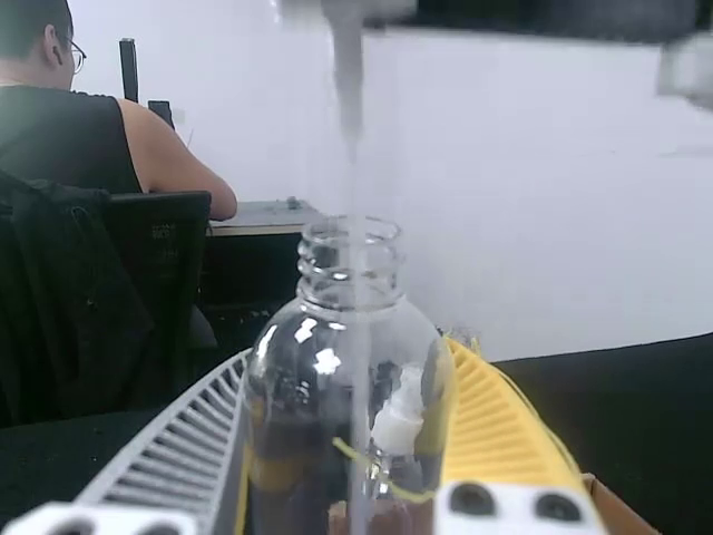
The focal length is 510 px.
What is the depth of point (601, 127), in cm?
92.6
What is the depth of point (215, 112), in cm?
192.6
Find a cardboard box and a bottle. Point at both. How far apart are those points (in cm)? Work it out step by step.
Cardboard box: pixel (607, 506), depth ≈ 26.0 cm
Bottle: pixel (298, 381), depth ≈ 9.4 cm
Offset in the image plane ≈ 17.7 cm
Depth offset = 26.0 - 9.4 = 16.6 cm
Distance = sqrt(offset in the image plane^2 + depth offset^2) = sqrt(17.7^2 + 16.6^2) = 24.3 cm
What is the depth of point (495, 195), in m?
1.20
